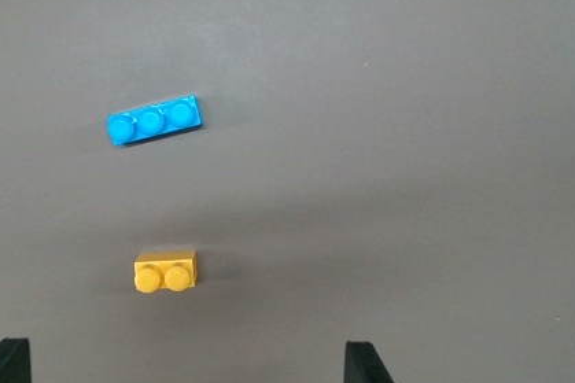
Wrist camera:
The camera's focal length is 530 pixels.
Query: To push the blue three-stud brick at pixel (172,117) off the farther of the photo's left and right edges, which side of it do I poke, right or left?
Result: left
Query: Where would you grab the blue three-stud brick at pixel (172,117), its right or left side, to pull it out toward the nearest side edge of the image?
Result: left
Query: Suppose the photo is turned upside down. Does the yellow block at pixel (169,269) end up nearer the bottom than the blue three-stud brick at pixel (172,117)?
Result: no
